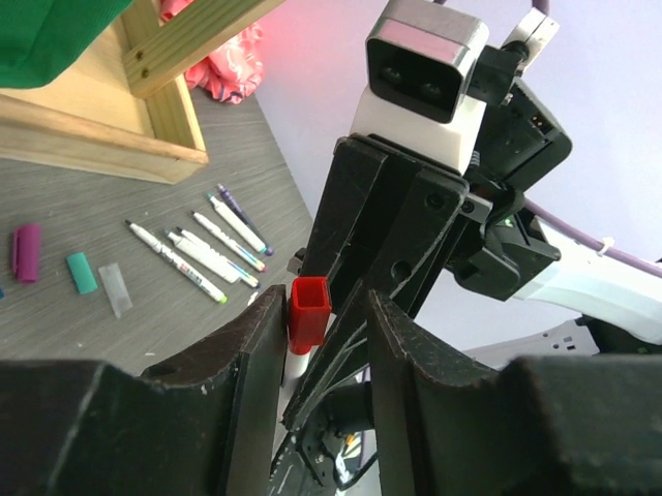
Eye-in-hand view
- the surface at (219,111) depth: 58.4 cm
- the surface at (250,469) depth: 8.4 cm
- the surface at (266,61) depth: 74.1 cm
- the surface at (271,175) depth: 66.1 cm
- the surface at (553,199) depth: 66.4 cm
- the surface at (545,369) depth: 3.5 cm
